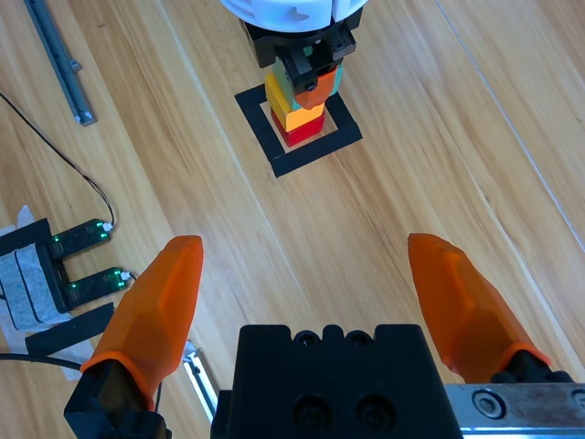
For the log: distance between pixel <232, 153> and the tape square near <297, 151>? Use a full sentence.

Pixel <232, 153> and the tape square near <297, 151> sit about 6.8 cm from each other.

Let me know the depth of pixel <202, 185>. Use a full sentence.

By my estimate, pixel <202, 185> is 36.9 cm from the camera.

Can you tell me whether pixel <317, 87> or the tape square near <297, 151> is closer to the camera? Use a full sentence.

Between pixel <317, 87> and the tape square near <297, 151>, the one closer to the camera is pixel <317, 87>.

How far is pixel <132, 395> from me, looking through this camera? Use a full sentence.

From where the picture was taken, pixel <132, 395> is about 8.4 cm away.

